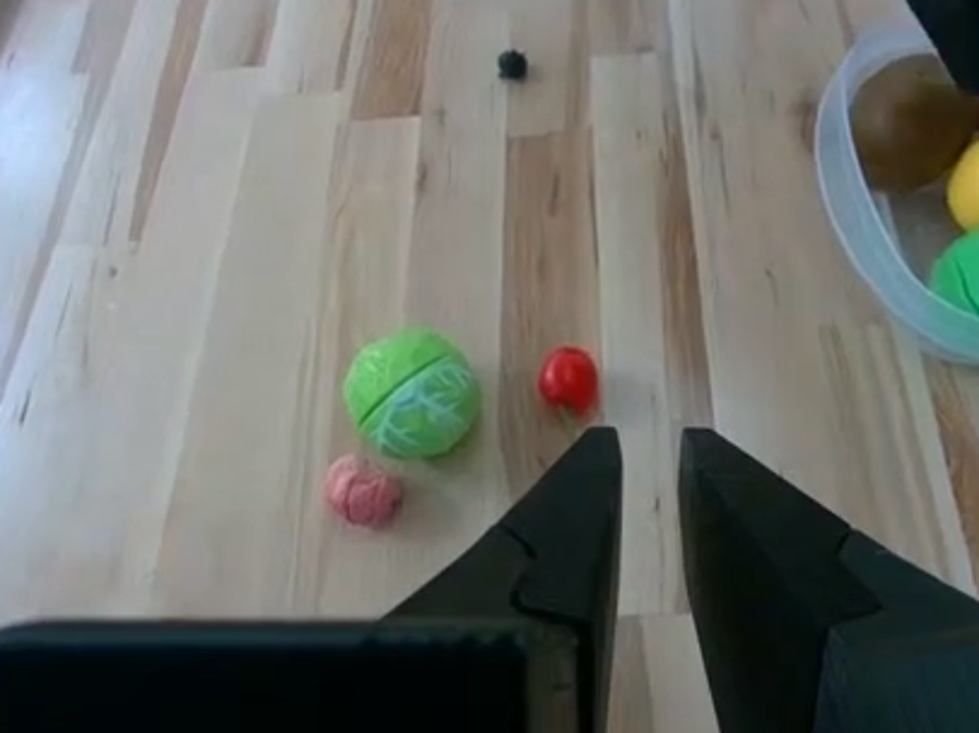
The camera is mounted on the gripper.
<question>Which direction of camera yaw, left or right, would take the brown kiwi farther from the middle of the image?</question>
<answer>left</answer>
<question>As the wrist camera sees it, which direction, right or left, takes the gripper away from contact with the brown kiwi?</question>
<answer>left</answer>
